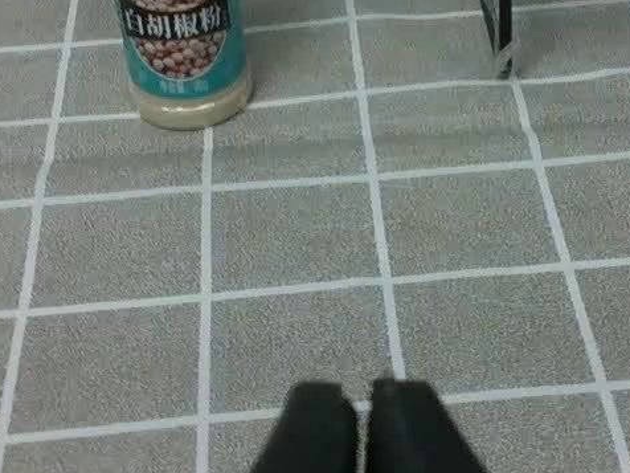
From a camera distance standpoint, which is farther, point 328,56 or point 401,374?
point 328,56

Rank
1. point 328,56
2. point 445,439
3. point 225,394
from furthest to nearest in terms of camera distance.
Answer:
point 328,56, point 225,394, point 445,439

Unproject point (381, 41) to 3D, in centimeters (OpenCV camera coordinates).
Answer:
(2.3, -6.6, 40.2)

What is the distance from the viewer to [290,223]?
34.2 cm

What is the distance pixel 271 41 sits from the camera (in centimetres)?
40.5

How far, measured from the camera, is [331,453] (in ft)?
0.323

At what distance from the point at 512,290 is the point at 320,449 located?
227 mm

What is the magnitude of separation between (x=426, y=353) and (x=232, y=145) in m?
0.100

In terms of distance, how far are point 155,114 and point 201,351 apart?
0.095 meters

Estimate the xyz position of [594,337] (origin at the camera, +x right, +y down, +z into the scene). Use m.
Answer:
(0.072, 0.026, 0.308)

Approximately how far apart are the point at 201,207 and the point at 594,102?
12.8 cm

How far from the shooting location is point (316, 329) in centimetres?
31.4

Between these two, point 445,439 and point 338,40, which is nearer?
point 445,439

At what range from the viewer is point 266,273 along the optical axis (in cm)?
32.9

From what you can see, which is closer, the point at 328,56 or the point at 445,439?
the point at 445,439

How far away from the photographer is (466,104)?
1.238 feet

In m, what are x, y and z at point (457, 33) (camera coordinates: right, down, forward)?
(0.049, -0.069, 0.404)

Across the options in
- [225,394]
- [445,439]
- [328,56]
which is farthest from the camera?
[328,56]

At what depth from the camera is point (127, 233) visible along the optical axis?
343mm

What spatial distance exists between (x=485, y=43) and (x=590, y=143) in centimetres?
5.9

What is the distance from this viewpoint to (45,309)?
324mm

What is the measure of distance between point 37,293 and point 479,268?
121mm

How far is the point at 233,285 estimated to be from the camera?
32.7 cm
